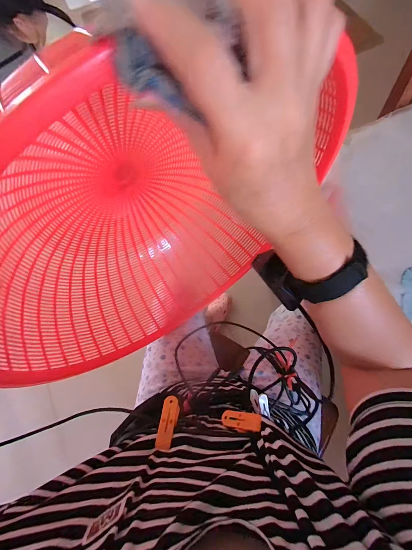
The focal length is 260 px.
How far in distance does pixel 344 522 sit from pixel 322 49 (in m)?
0.301

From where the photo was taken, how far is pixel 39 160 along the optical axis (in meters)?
0.340

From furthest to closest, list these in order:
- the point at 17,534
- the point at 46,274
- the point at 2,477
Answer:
the point at 2,477, the point at 46,274, the point at 17,534

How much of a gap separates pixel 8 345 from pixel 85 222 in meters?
0.239

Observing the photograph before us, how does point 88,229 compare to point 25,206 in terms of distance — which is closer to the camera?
point 25,206

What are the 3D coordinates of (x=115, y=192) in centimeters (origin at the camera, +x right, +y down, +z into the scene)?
(-16.9, -15.5, 48.5)

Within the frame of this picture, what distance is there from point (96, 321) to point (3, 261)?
0.212 metres

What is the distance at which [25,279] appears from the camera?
408 millimetres

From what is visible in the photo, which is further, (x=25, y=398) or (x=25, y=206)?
(x=25, y=398)

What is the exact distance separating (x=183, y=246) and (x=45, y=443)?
3.008 feet

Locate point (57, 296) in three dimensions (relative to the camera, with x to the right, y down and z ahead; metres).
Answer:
(-0.272, 0.039, 0.474)

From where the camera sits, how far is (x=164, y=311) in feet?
2.092

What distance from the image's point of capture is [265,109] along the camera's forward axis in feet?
0.412

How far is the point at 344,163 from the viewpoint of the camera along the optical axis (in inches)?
18.82

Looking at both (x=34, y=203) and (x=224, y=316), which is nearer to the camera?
(x=34, y=203)

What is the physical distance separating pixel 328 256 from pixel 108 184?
1.287 feet

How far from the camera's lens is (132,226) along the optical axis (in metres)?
0.579

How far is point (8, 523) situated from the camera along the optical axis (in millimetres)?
219

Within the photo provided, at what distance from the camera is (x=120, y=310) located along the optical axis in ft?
1.913

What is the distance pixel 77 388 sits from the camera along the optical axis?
3.649 feet

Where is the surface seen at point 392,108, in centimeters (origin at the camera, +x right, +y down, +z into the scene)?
(36.3, -32.3, 50.3)

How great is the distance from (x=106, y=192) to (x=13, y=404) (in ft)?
3.271

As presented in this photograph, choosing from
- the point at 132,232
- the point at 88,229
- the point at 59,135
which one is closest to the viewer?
the point at 59,135
